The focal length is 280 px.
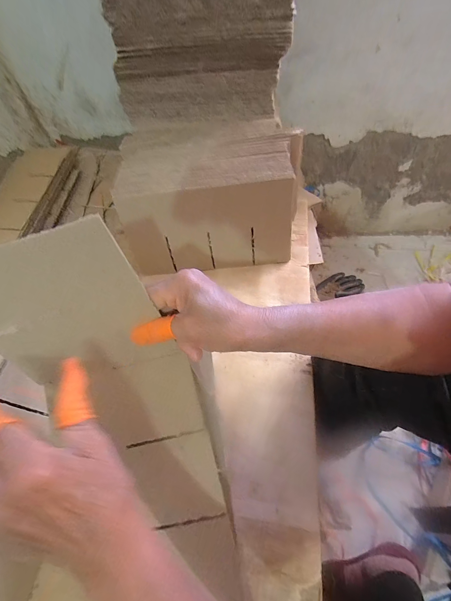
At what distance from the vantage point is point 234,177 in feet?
1.56

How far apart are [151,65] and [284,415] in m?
0.64

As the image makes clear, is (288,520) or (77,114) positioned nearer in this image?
(288,520)

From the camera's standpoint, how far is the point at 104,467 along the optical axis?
0.652 feet

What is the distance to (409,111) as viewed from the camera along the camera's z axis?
0.74m

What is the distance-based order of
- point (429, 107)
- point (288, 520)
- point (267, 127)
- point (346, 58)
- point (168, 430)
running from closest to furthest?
point (168, 430) → point (288, 520) → point (267, 127) → point (346, 58) → point (429, 107)

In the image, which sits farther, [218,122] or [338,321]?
[218,122]

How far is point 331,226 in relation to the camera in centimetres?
110.0

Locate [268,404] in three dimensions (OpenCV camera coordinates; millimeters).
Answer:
(66, 161, 433)

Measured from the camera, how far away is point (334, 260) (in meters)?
1.03

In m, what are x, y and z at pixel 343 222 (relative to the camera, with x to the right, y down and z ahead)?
(0.454, -0.300, 1.080)

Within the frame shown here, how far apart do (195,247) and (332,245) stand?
707mm

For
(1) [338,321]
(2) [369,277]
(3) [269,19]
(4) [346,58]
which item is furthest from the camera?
(2) [369,277]

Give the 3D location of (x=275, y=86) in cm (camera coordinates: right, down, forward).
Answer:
(9.3, -40.4, 52.8)

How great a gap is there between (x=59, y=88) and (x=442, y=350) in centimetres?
95.4

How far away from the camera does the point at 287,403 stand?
432mm

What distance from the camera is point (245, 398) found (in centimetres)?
43.6

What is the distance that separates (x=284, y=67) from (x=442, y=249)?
83.0 cm

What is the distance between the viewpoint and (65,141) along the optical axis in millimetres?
819

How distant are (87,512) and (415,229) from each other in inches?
50.39

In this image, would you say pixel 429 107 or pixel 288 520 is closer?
pixel 288 520

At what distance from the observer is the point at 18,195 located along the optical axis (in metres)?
0.66

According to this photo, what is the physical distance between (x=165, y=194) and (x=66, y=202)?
0.38 meters
